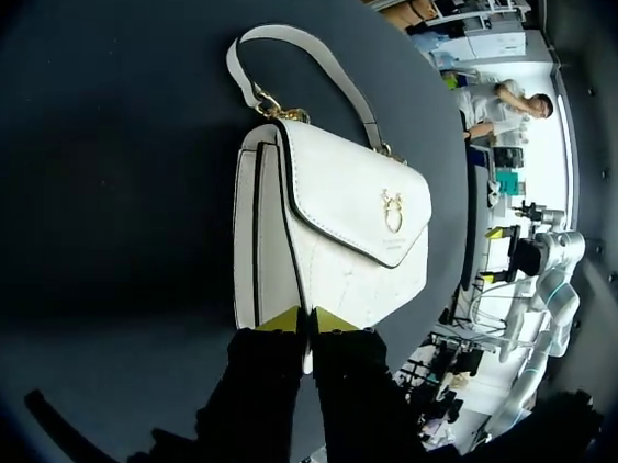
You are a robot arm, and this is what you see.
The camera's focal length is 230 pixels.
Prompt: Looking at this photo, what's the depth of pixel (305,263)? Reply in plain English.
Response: The estimated depth of pixel (305,263) from the camera is 10.4cm.

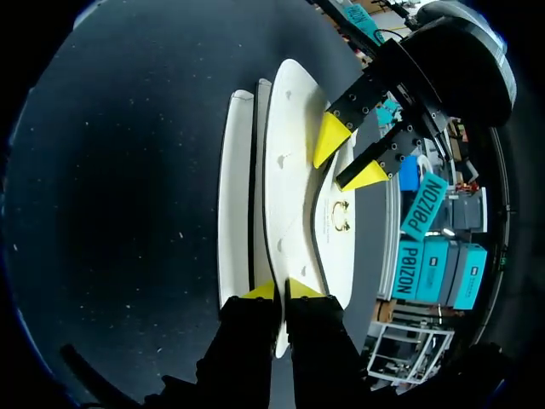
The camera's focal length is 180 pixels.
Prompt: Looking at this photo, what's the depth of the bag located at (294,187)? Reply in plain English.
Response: The estimated depth of the bag located at (294,187) from the camera is 11.0cm.

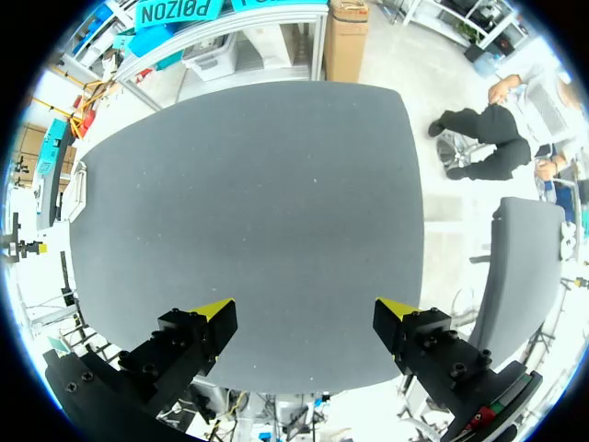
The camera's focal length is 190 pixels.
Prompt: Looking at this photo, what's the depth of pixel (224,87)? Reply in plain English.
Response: The estimated depth of pixel (224,87) from the camera is 95.6cm.

